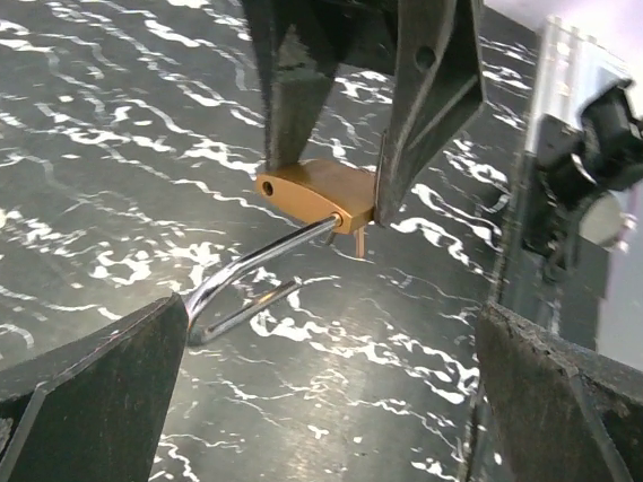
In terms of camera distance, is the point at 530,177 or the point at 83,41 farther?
the point at 530,177

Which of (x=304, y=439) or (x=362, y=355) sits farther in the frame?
(x=362, y=355)

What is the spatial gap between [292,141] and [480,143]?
0.378 meters

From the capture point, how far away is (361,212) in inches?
8.56

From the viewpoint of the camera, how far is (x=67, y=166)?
1.364 feet

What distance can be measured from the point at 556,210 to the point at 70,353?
21.72 inches

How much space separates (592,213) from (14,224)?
1.931 feet

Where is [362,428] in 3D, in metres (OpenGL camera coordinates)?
(0.034, -0.156, -0.403)

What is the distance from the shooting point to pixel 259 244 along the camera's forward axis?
0.439 metres

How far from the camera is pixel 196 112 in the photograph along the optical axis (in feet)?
1.547

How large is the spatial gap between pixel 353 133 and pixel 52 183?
0.938ft

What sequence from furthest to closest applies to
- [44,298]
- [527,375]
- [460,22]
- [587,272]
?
1. [587,272]
2. [44,298]
3. [460,22]
4. [527,375]

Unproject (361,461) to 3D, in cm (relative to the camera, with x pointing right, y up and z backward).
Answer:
(3.2, -17.9, -39.2)

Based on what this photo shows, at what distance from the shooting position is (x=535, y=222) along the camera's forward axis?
535 mm

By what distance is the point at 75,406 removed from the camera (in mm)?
91

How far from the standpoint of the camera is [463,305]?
0.476 meters

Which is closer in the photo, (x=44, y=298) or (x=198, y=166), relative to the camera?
(x=44, y=298)

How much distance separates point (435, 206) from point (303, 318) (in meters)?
0.192

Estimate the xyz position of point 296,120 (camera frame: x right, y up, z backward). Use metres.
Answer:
(-0.012, 0.061, -0.249)

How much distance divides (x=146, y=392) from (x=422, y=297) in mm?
370

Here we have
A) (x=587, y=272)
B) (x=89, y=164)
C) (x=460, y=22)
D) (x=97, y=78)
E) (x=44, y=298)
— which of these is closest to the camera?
(x=460, y=22)

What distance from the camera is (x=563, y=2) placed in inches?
26.48

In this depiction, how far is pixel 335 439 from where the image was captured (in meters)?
0.393
